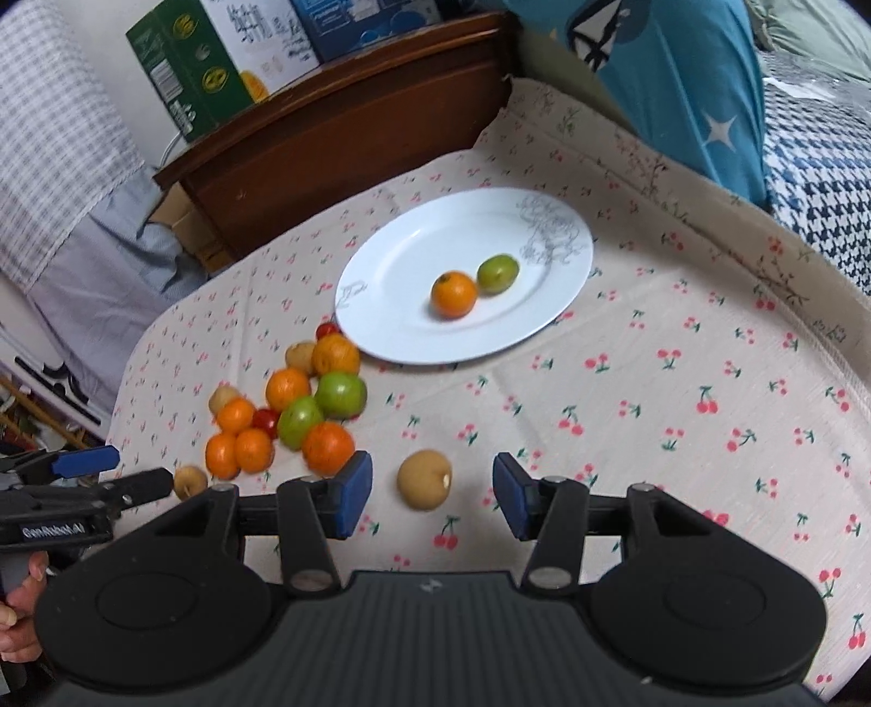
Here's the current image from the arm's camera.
In image terms, the vertical direction the blue carton @ (340, 28) must move to reach the white plate @ (382, 293) is down.
Vertical direction in the photo, the blue carton @ (340, 28) to the small orange @ (452, 295): down.
Pushing the blue carton @ (340, 28) to the white plate @ (382, 293) moves it, in depth from the camera, closer
Pushing the blue carton @ (340, 28) to the small orange @ (452, 295) moves it, in depth from the camera, closer
